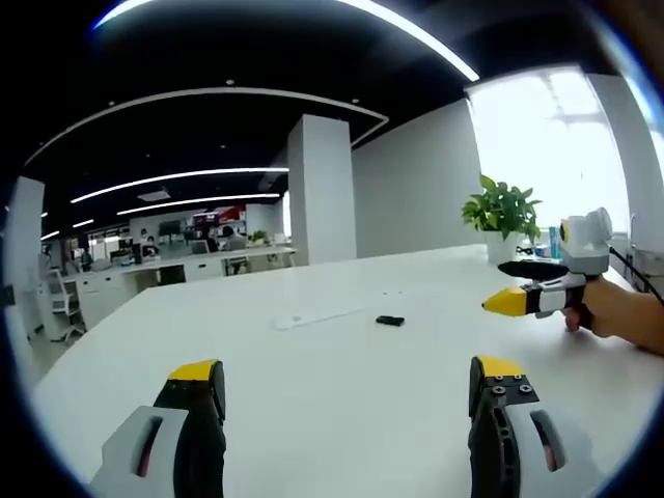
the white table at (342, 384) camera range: 0.187 m.
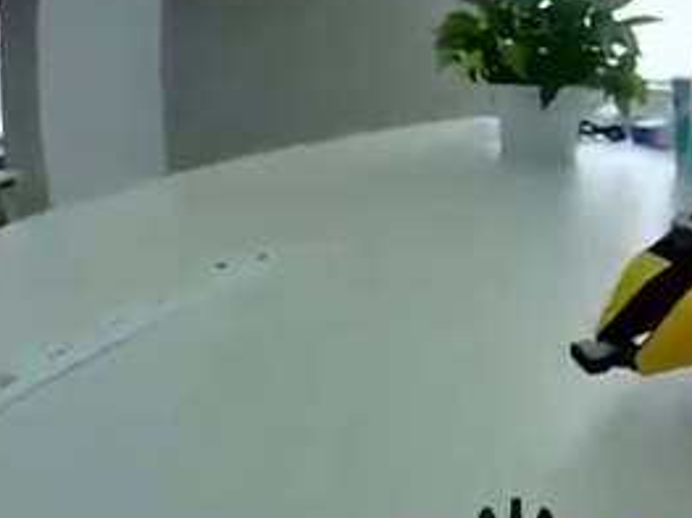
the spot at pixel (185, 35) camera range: 3.426 m.
